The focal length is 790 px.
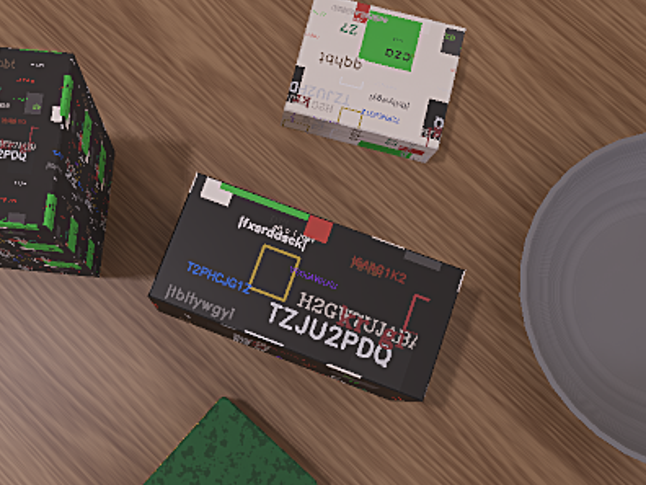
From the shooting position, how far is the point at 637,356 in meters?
0.460

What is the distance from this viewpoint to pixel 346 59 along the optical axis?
1.464 ft

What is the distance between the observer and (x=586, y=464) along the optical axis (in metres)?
0.450

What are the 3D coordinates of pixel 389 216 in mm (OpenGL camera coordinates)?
(37, 15, -461)

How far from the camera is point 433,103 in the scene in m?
0.447

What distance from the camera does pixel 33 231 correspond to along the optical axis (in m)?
0.307

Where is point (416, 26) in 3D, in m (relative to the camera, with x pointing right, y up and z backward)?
(0.052, 0.121, -0.455)

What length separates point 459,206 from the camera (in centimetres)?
46.8

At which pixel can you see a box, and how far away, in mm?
[307, 289], 374 mm

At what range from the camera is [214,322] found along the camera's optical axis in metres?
0.369

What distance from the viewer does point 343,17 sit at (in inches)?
17.74
